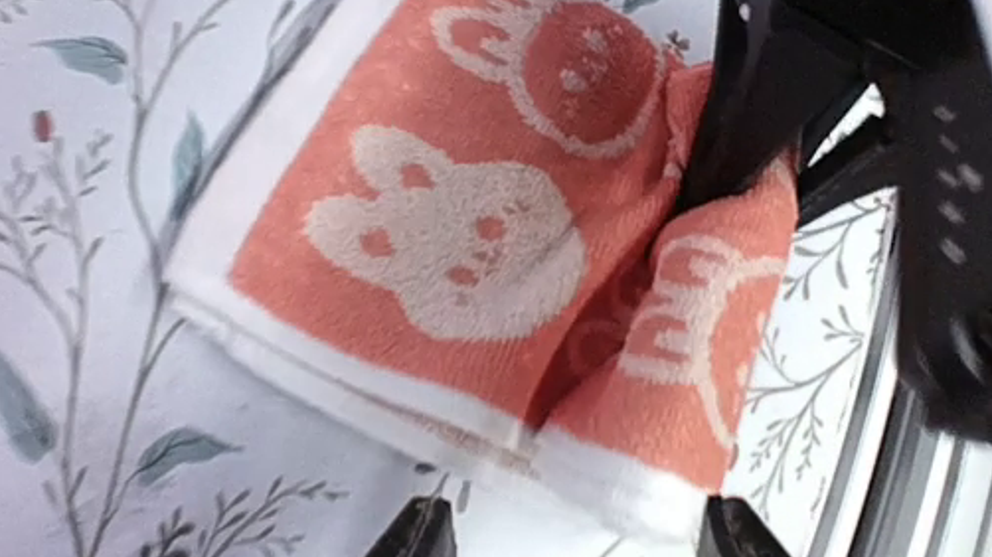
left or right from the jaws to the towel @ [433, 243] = Left
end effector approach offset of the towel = 7.2 cm
